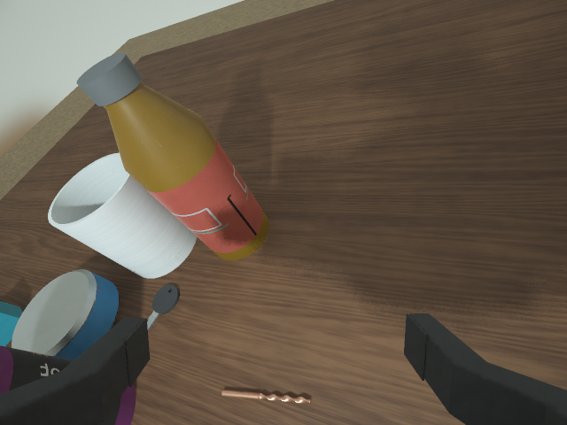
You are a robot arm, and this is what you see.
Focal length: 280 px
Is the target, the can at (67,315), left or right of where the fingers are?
Left, judging by the image.
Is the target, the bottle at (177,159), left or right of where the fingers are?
Left, judging by the image.
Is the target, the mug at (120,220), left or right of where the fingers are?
Left, judging by the image.
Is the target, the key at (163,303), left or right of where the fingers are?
Left, judging by the image.
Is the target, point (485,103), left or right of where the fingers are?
Right, judging by the image.
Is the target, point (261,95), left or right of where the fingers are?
Left, judging by the image.
